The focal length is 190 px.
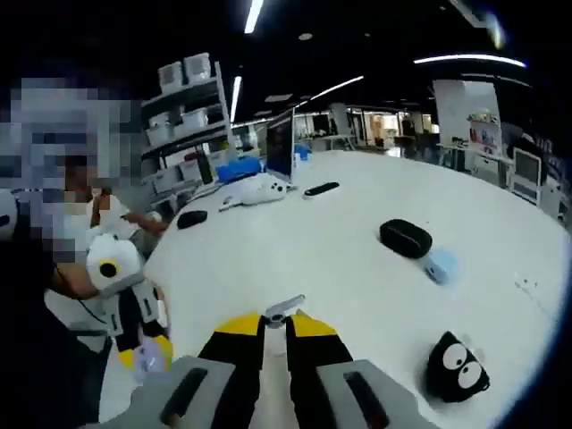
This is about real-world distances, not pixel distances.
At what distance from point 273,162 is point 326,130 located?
587.5cm

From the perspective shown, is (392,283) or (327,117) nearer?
(392,283)

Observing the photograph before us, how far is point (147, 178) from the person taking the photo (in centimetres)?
173.0

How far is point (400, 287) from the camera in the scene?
0.180 meters

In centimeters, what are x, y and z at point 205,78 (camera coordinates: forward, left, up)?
(152.5, 84.1, 167.3)

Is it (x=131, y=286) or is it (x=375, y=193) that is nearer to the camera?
(x=131, y=286)

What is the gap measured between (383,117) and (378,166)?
5.428 meters

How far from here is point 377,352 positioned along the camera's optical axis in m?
0.123

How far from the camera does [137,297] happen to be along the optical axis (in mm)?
171

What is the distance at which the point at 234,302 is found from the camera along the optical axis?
0.222m

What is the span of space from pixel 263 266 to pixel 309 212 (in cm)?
19.0

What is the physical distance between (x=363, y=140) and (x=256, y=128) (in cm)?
348.3

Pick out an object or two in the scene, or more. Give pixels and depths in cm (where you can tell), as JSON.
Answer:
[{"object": "laptop", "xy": [279, 147], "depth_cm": 65.6}, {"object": "table", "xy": [357, 259], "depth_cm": 24.5}, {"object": "earbud", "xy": [282, 310]}, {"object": "black pouch", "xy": [406, 238], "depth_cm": 22.2}]

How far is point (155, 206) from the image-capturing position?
5.552ft

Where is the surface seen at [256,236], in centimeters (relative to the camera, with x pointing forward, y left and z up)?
(36.8, 4.6, -2.1)

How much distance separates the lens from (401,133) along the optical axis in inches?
164.05

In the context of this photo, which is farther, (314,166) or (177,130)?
(177,130)

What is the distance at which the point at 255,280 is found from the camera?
0.832 ft
